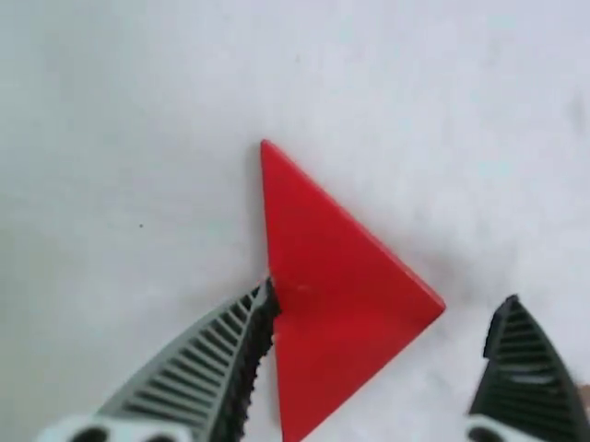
Input: Seen from the camera, which is farther off, the point at column 140, row 403 or the point at column 50, row 320? Answer in JSON.
Output: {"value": "point at column 50, row 320"}
Input: Quick sanity check: the point at column 252, row 221 more than 80 mm out from the camera? Answer in JSON.
Output: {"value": true}
Input: How far does the camera sit from the point at column 69, row 249 (mm)? Answer in JSON.
Output: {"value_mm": 128}
Input: Distance, the point at column 69, row 249 to the point at column 50, row 320 (mm)? Answer in JSON.
Output: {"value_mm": 25}
Input: Is the point at column 352, row 331 more remote from the camera than the point at column 189, row 409? Answer in JSON.
Output: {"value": true}
